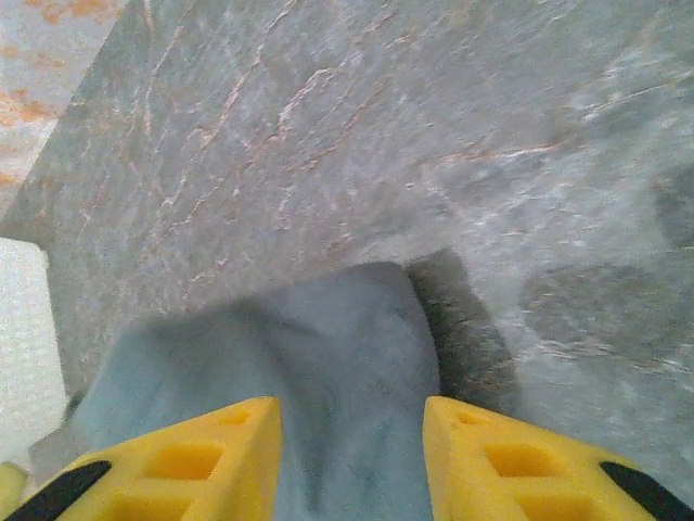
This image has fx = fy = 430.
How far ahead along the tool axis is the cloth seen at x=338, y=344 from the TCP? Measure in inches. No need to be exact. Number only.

3

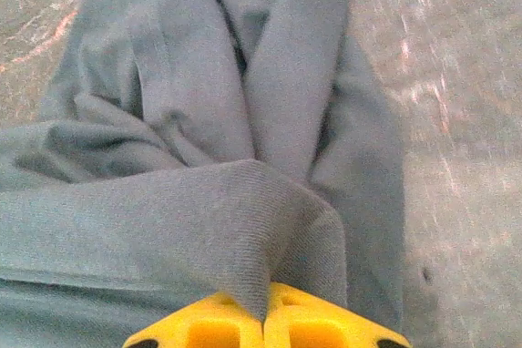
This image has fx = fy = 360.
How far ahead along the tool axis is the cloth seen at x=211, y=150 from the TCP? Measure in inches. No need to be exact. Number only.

5

